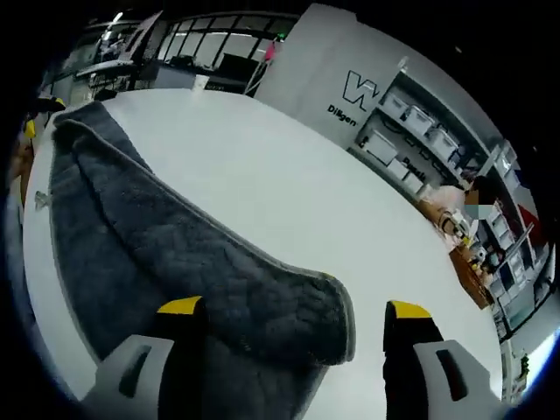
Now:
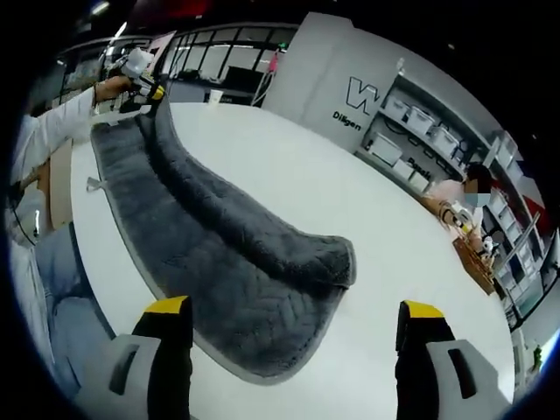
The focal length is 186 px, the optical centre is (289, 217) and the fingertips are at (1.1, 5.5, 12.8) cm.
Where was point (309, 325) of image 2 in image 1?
[284, 411]
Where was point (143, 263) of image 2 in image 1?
[78, 321]
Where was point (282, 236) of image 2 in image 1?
[247, 292]
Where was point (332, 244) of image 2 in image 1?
[321, 292]
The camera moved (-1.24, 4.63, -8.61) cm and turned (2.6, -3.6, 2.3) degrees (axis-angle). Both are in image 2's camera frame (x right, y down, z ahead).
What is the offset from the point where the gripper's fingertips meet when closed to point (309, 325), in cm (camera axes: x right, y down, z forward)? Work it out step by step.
Same point in image 1: (284, 411)
Lens distortion: too large to triangulate
Depth ~ 16.4 cm
Right of the camera ~ 2.0 cm
Down from the camera ~ 10.9 cm
From the fingertips = (right, down, depth) - fingertips = (2.0, 10.9, 16.4) - (1.1, 5.5, 12.8) = (0.9, 5.4, 3.6) cm
Would the fingertips close on that exact spot? no
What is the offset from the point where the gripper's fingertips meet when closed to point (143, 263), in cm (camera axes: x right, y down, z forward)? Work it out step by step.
Same point in image 1: (78, 321)
Lens distortion: too large to triangulate
Depth ~ 14.0 cm
Right of the camera ~ -14.7 cm
Down from the camera ~ 4.6 cm
From the fingertips = (right, down, depth) - fingertips = (-14.7, 4.6, 14.0) - (1.1, 5.5, 12.8) = (-15.8, -0.9, 1.2) cm
Would the fingertips close on that exact spot? no
